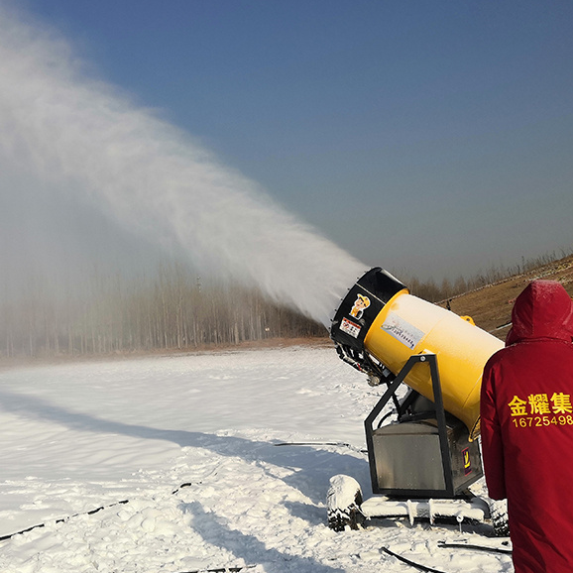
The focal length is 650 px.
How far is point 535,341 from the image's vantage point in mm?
3121

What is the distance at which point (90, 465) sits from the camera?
380 inches

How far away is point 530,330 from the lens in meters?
3.14

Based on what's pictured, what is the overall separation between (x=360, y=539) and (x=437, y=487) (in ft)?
2.99

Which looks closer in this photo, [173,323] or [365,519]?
[365,519]

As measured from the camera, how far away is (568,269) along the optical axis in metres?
29.9

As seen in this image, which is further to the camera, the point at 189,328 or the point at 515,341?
the point at 189,328

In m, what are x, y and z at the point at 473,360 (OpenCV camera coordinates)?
(1.86, 0.74, 6.55)

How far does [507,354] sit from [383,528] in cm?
415

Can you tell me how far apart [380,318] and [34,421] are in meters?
10.3

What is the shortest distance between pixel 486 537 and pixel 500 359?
3.85 m

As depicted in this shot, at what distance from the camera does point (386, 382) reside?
726 cm

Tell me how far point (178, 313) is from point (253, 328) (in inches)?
269

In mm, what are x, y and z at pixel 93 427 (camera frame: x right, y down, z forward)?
(-3978, 2919, 13156)

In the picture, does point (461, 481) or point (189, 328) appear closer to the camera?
point (461, 481)

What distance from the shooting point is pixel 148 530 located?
262 inches

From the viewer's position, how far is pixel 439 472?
640 cm

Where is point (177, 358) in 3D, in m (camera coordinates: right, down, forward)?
(-6.63, 4.40, 39.12)

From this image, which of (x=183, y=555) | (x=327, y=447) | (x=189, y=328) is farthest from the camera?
(x=189, y=328)

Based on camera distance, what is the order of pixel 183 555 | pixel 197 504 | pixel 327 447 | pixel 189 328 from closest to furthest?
pixel 183 555 → pixel 197 504 → pixel 327 447 → pixel 189 328

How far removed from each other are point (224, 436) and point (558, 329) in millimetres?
9256

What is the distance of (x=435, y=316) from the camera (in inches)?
265

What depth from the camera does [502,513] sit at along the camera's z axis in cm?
622
